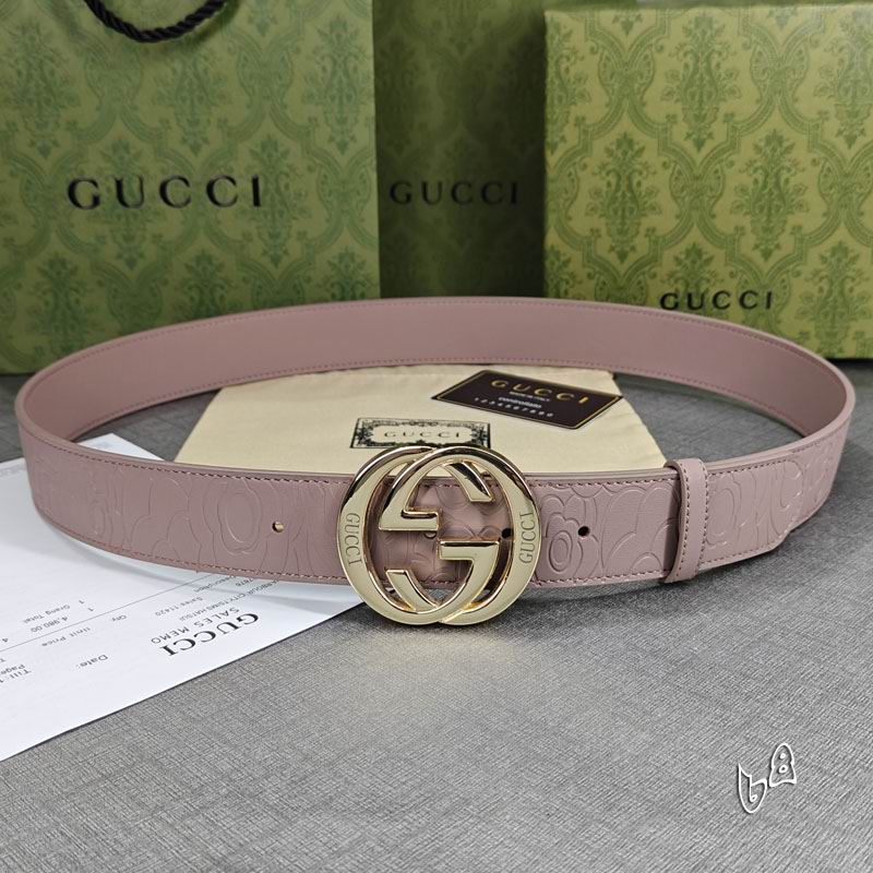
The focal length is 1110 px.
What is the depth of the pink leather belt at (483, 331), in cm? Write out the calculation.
Edge pixels: (15, 416), (847, 441)
Actual span ~ 37.0 cm
Span in the image = sqrt((847 - 15)**2 + (441 - 416)**2) = 832 px
Depth = focal length * actual span / span in the image = 1110 * 37.0 / 832 = 49.4 cm
